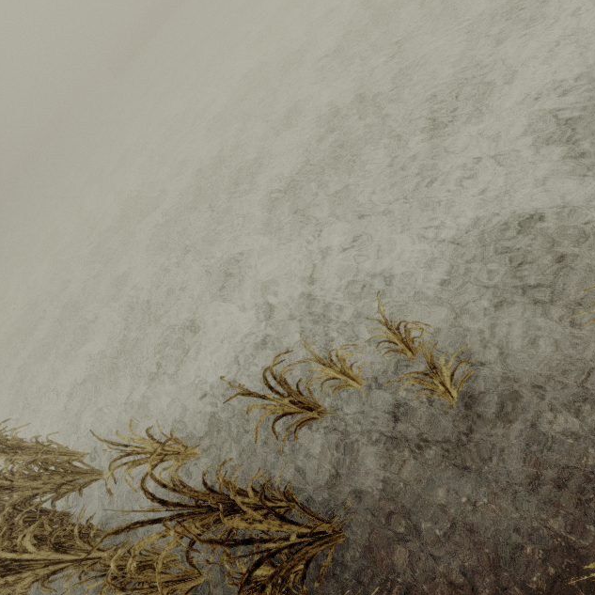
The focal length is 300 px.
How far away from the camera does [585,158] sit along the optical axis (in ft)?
12.1

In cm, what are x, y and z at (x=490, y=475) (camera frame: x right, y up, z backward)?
(181, -167, -282)

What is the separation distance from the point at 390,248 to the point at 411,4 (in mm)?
7671

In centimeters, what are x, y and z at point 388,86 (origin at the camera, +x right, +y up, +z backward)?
(203, 471, -666)

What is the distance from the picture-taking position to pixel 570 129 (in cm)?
397

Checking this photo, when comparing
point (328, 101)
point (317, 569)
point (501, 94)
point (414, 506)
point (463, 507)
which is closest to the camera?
point (463, 507)

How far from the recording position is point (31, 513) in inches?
211

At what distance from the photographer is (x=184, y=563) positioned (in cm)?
410

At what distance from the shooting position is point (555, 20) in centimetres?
493

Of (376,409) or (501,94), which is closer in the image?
(376,409)

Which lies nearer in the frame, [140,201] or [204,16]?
[140,201]

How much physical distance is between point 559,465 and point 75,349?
11253mm

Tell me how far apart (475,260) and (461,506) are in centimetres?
275

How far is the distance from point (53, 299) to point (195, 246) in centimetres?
906

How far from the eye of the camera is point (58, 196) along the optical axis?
1049 inches

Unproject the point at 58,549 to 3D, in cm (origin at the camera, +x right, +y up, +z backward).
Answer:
(-331, -350, -420)

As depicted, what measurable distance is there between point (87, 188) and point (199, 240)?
18.7 metres

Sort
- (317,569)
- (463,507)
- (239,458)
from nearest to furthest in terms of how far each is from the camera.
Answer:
(463,507)
(317,569)
(239,458)

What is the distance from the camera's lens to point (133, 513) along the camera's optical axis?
5.02 meters

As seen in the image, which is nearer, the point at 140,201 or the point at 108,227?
the point at 140,201

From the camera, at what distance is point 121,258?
10.7 metres

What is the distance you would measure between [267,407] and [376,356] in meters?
1.63

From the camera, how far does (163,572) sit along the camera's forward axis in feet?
11.4
